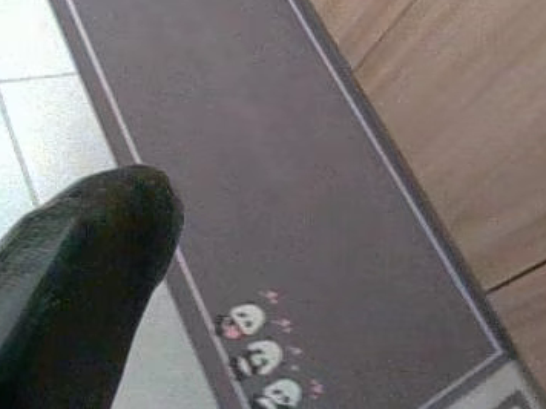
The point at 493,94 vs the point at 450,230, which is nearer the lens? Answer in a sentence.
From the camera's viewpoint, the closer of the point at 493,94 and the point at 450,230 is the point at 493,94.
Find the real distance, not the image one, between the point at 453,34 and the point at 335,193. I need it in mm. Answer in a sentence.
A straight line from the point at 453,34 to the point at 335,193 would be 303 millimeters long.
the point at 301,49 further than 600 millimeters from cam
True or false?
True.
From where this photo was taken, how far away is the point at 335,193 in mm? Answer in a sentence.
The point at 335,193 is at a depth of 977 millimeters.
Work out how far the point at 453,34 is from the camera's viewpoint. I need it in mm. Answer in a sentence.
The point at 453,34 has a depth from the camera of 886 millimeters.
